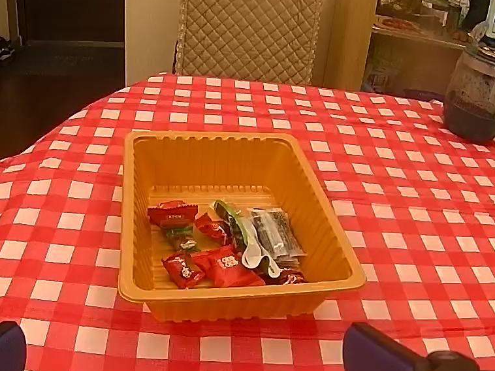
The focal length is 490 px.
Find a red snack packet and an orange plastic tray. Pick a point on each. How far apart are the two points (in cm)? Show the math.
Red snack packet: at (221, 264), depth ≈ 46.9 cm
Orange plastic tray: at (247, 170), depth ≈ 61.1 cm
Difference across the image ≈ 11.0 cm
Depth difference = 61.1 - 46.9 = 14.2 cm
Total distance = √(difference across the image² + depth difference²) = √(11.0² + 14.2²) = 18.0 cm
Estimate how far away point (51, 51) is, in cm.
316.4
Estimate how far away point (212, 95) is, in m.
0.855
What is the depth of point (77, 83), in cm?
275.1
